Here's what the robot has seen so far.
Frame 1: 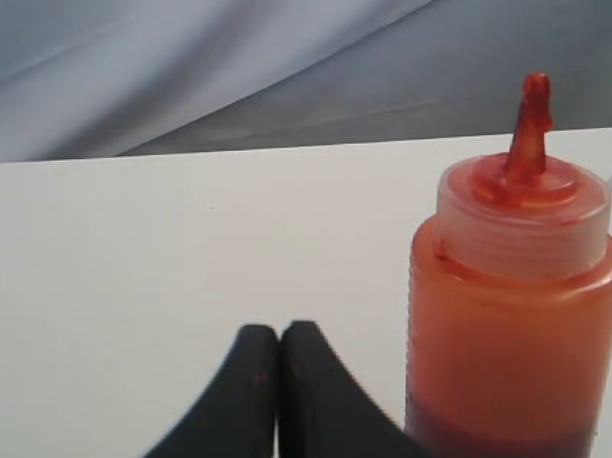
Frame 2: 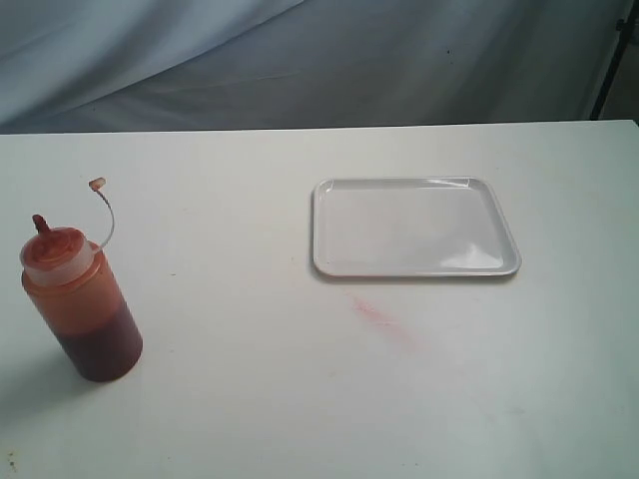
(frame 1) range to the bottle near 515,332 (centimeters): 21.6
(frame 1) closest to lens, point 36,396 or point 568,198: point 568,198
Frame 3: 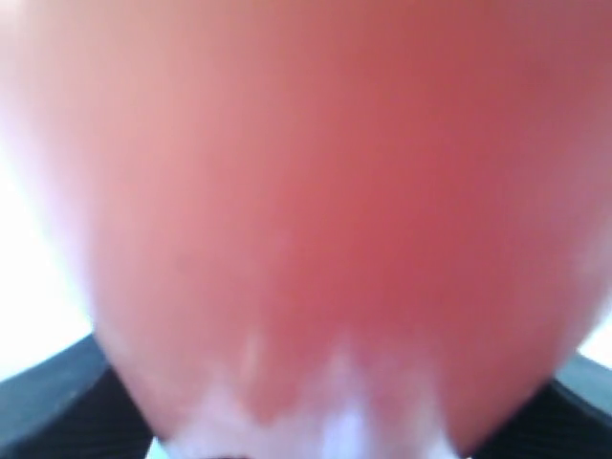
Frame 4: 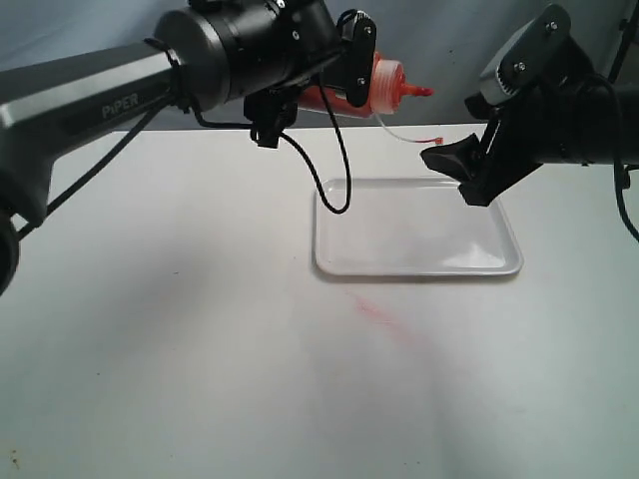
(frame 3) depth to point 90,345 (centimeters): 8.4
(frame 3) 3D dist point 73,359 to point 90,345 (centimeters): 0.5
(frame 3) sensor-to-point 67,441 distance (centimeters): 6.9
